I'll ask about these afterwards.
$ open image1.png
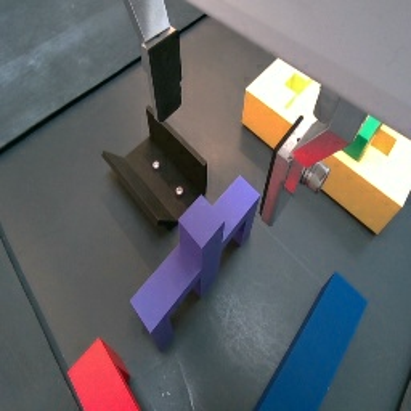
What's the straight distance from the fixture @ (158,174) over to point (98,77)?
Measured point to point, the fixture @ (158,174) and point (98,77) are 20.7cm apart.
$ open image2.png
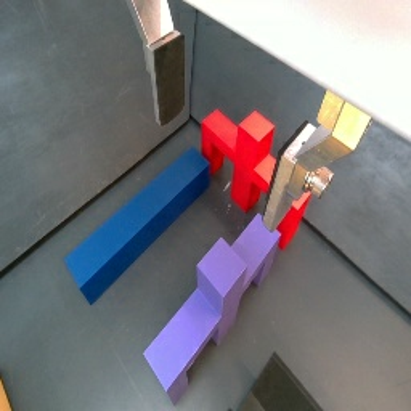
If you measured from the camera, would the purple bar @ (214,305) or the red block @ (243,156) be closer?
Of the purple bar @ (214,305) and the red block @ (243,156), the camera is closer to the purple bar.
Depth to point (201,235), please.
The camera is separated from point (201,235) by 33.8cm.
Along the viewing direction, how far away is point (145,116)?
From the lens, point (145,116) is about 39.2cm away.
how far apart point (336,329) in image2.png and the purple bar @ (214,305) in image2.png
The purple bar @ (214,305) in image2.png lies at a distance from point (336,329) in image2.png of about 15.9cm.
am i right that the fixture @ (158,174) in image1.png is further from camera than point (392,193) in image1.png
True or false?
True.
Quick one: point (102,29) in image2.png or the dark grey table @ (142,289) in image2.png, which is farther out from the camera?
Checking the dark grey table @ (142,289) in image2.png against point (102,29) in image2.png, the farther from the camera turns out to be point (102,29) in image2.png.
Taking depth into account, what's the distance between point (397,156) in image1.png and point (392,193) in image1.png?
The real-world distance between point (397,156) in image1.png and point (392,193) in image1.png is approximately 5.0cm.
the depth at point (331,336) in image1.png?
From where the picture was taken, point (331,336) in image1.png is about 24.2cm away.
